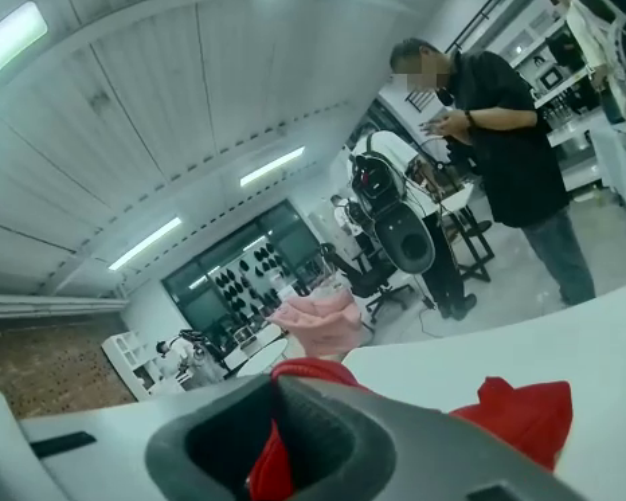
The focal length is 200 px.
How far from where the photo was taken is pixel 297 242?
475.2 cm

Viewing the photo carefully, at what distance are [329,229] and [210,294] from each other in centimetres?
295.2

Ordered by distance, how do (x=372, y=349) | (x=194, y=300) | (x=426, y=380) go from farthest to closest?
(x=194, y=300) → (x=372, y=349) → (x=426, y=380)

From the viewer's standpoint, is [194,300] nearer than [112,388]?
No

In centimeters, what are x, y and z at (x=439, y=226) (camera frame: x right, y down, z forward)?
(92.1, -18.8, 140.9)

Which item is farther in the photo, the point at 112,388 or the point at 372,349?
the point at 112,388

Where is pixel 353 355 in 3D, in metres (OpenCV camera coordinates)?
(0.136, 0.319, 0.582)

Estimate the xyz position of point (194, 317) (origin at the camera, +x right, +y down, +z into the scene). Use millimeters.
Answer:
(-2483, 1395, 3631)

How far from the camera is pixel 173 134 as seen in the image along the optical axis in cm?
161.8

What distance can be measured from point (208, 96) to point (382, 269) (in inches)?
99.93

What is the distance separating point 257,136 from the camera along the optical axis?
104.57 inches

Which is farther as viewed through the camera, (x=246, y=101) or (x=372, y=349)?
(x=246, y=101)

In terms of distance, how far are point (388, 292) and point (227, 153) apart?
274.7 cm

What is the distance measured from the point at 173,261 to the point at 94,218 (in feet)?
7.454

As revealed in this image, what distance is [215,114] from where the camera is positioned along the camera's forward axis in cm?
181.5

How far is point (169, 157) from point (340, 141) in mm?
3641

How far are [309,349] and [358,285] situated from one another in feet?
3.127

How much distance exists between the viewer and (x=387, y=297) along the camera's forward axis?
8.080 ft

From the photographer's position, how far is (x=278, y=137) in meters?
2.778

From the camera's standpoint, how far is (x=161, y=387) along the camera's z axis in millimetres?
2222

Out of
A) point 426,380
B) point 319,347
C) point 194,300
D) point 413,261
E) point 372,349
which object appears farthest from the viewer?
point 194,300

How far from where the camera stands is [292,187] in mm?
4803

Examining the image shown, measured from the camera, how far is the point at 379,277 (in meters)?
2.284
